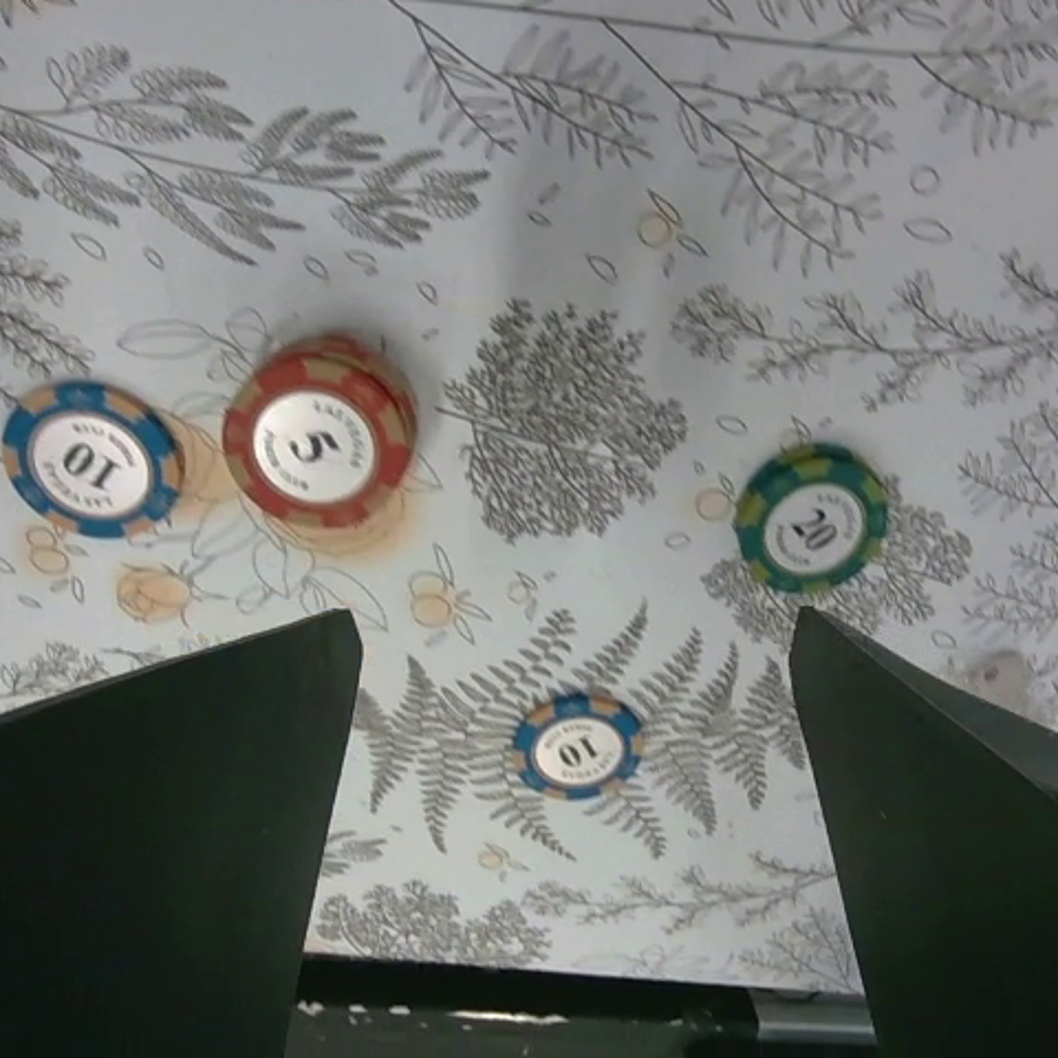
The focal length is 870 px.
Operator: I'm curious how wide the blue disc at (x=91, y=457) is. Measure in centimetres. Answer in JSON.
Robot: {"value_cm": 4.1}
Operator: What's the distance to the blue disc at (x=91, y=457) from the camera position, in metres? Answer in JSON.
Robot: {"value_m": 0.204}
